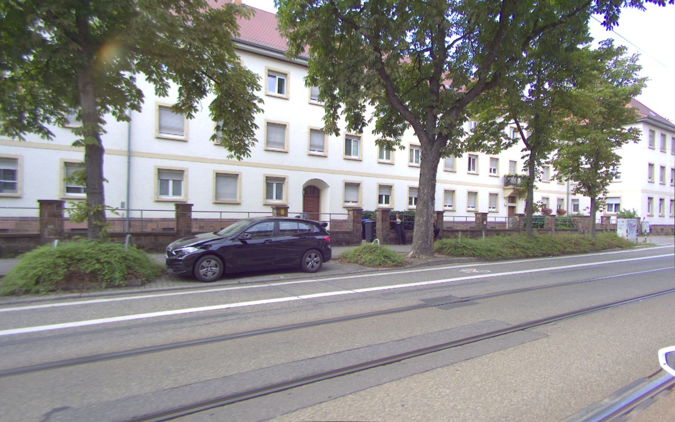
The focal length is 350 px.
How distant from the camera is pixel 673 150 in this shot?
35.7 m

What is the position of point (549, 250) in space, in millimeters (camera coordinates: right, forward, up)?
(8907, 14736, -1512)

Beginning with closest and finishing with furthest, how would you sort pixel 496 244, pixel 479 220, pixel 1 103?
pixel 1 103 → pixel 496 244 → pixel 479 220

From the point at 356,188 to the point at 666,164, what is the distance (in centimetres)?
3373

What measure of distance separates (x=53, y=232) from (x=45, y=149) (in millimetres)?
6896

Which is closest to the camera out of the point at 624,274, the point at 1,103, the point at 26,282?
the point at 26,282

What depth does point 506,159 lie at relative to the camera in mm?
31174

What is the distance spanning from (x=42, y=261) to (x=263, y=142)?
13.9 metres

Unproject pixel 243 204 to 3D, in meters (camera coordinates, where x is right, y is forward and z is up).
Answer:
(-5.33, 19.20, 0.48)

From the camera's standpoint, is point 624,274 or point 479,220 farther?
point 479,220

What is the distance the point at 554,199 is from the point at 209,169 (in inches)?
1327

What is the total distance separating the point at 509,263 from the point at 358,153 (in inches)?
539

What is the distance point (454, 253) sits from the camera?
1256 centimetres

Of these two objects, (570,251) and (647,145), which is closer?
(570,251)

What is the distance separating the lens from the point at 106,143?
52.2 ft

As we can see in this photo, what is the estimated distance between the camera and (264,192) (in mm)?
20050

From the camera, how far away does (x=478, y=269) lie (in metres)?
9.93

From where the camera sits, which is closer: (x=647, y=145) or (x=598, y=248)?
(x=598, y=248)

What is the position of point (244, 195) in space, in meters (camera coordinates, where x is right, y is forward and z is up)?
(-5.32, 19.20, 0.97)

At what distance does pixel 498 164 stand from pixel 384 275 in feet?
85.5

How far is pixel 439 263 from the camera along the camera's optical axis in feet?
36.7

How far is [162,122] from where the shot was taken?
56.6 feet

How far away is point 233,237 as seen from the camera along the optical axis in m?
8.40
